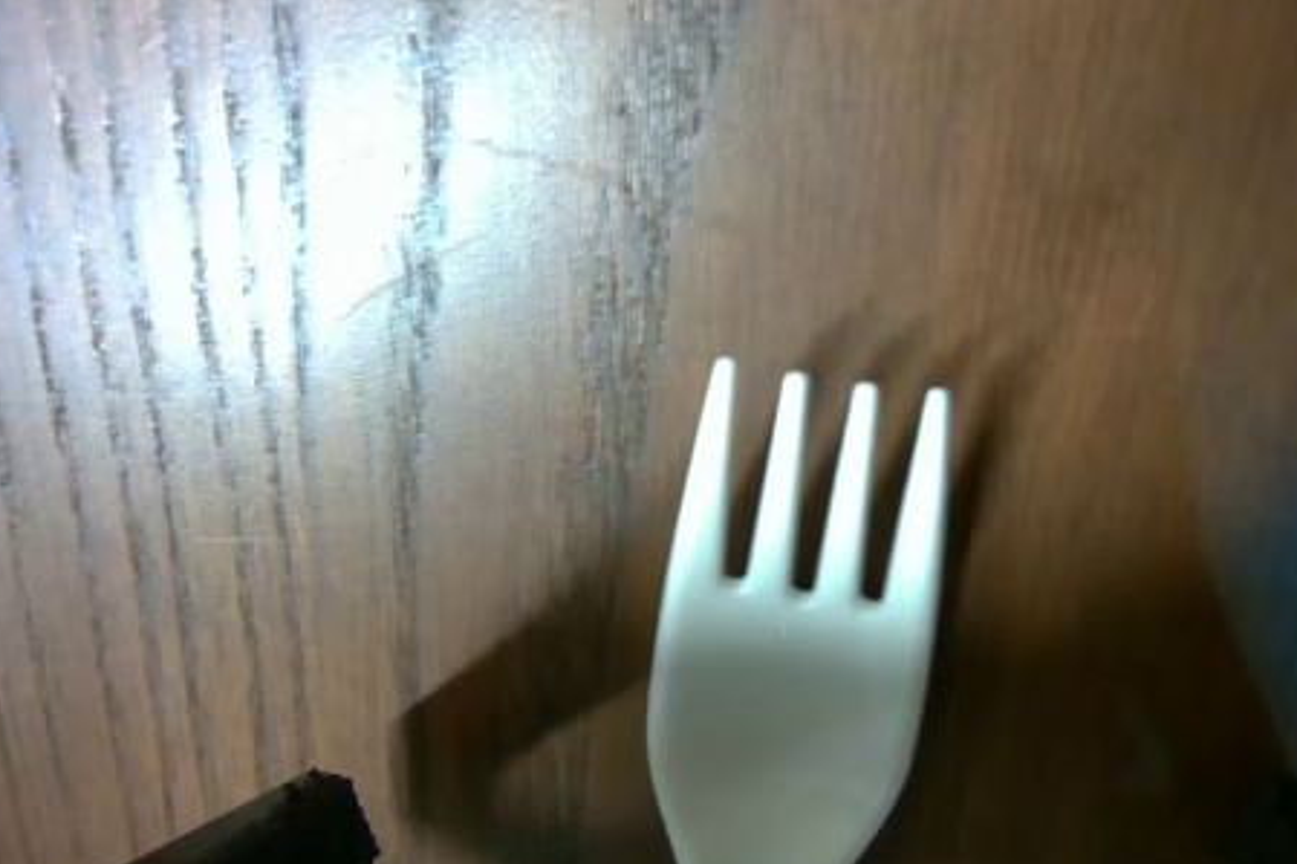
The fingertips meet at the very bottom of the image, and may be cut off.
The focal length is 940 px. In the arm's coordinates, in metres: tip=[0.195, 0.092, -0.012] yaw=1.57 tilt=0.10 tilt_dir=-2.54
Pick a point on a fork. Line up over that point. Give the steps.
Fork: at (790, 668)
Going straight down, the gripper lands at: (783, 828)
Gap right in the picture ≈ 0.001 m
Gap up in the picture ≈ 0.019 m
Picture right, in the arm's axes = (cos(yaw), sin(yaw)) = (cos(1.57), sin(1.57)) = (0.001, 1.000)
Picture up, in the arm's axes = (-sin(yaw), cos(yaw)) = (-1.000, 0.001)
Move = gap right × picture right + gap up × picture up = 0.001 × (0.001, 1.000) + 0.019 × (-1.000, 0.001) = (-0.019, 0.001) m
Target = tip + move = (0.195, 0.092) + (-0.019, 0.001) = (0.176, 0.093) m
Distance to move = √((-0.019)² + 0.001²) = 0.019 m
Lined up already (within 0.02 m)? 0.019 < 0.02, so yes
